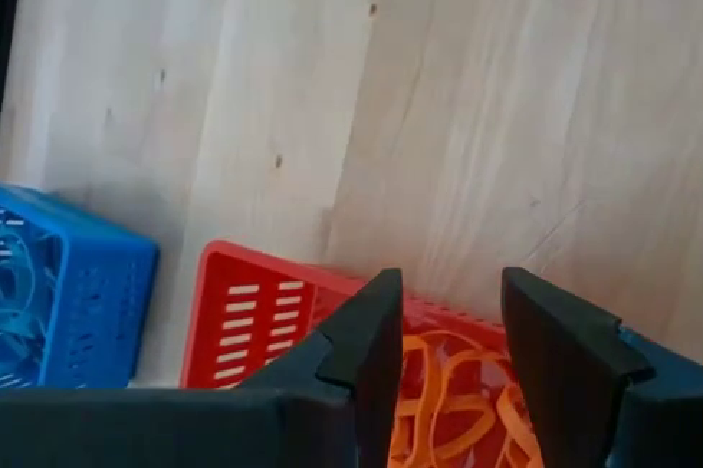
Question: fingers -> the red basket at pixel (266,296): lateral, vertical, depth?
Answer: 7.0cm to the left, 4.5cm down, 7.7cm forward.

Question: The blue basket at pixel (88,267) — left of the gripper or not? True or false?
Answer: True.

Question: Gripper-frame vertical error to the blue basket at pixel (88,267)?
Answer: 4.4cm down.

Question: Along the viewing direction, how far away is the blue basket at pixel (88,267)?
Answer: 22.1cm.

